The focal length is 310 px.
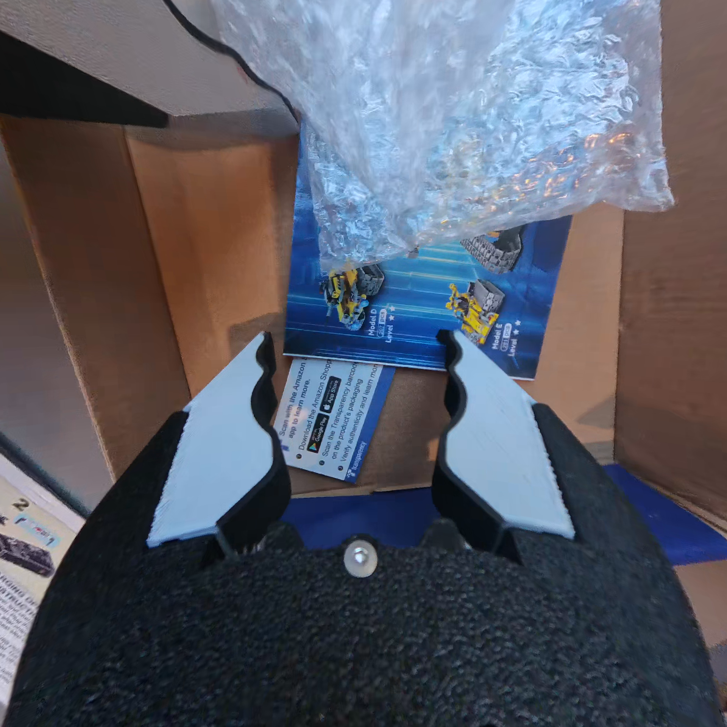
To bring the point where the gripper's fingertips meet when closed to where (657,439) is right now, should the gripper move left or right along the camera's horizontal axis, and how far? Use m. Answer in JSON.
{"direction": "right", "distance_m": 0.136}

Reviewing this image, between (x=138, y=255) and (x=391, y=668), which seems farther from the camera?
(x=138, y=255)

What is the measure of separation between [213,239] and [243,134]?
46 millimetres

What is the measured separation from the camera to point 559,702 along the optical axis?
38mm

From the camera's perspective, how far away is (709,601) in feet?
0.645

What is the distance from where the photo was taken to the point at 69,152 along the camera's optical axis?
0.102 m

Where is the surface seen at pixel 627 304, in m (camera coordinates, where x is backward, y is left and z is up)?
(-0.145, -0.126, 0.028)

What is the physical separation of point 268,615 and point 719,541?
0.168 metres

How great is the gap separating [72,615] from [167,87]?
11.5 cm

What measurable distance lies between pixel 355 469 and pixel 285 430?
0.043 meters

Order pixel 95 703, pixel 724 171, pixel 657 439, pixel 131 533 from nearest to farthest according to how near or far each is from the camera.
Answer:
pixel 95 703
pixel 131 533
pixel 724 171
pixel 657 439

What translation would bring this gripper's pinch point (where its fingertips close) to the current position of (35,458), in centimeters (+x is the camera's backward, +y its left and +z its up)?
(-0.7, 17.2, -6.4)

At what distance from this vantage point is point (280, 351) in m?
0.151

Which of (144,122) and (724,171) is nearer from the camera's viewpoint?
(144,122)

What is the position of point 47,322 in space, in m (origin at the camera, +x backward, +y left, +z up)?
(-0.147, 0.152, 0.020)

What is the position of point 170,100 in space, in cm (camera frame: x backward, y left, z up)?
(-8.1, 5.1, 6.9)

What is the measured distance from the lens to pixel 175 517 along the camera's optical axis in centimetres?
6.1

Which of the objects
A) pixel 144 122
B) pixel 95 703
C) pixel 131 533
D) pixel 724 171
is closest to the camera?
pixel 95 703

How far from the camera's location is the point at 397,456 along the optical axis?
166mm

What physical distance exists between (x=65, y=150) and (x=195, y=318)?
0.226ft

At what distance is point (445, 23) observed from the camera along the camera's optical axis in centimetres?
9.2

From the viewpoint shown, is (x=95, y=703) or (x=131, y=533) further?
(x=131, y=533)

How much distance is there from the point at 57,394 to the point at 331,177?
6.72 inches

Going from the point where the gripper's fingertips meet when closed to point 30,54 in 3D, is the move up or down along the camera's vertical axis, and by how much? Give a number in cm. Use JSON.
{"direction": "up", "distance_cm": 4.6}

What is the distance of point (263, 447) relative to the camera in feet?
0.252

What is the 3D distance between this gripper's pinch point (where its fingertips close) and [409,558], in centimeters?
11.2

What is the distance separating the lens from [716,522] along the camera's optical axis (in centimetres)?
12.3
